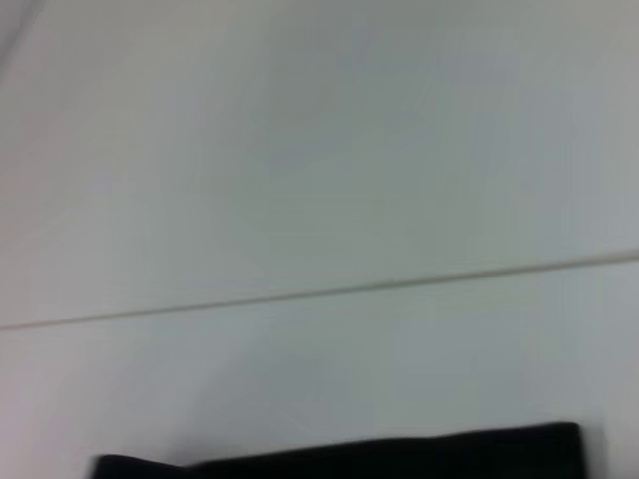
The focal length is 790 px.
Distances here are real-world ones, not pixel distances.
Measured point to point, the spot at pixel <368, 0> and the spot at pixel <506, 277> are 26.4 cm apart.
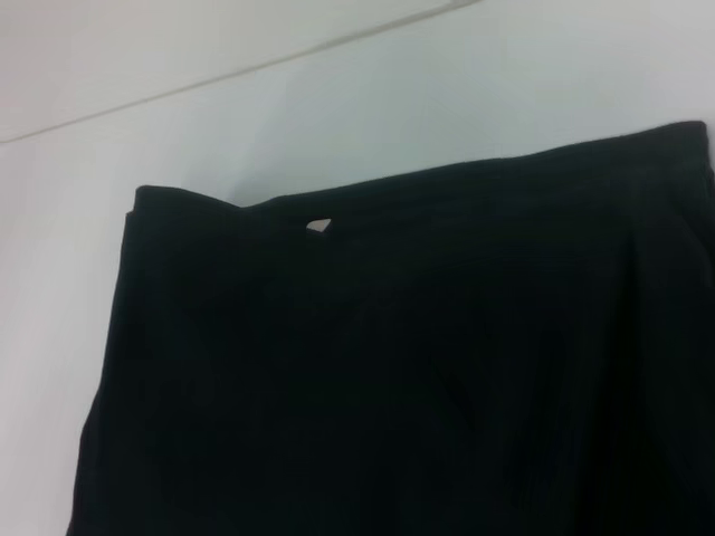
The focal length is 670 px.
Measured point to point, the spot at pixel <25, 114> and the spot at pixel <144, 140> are 18.7 cm apart.
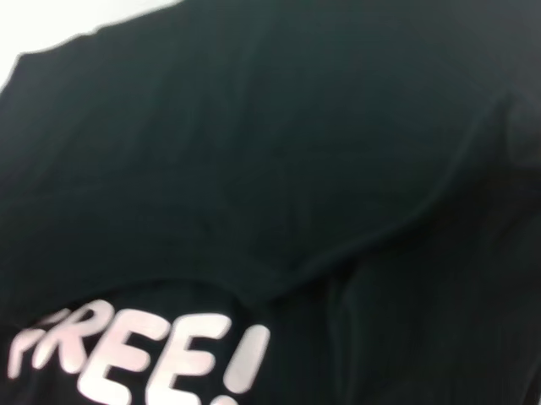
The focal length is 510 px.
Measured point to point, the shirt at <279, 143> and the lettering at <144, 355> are 15.4 cm apart.
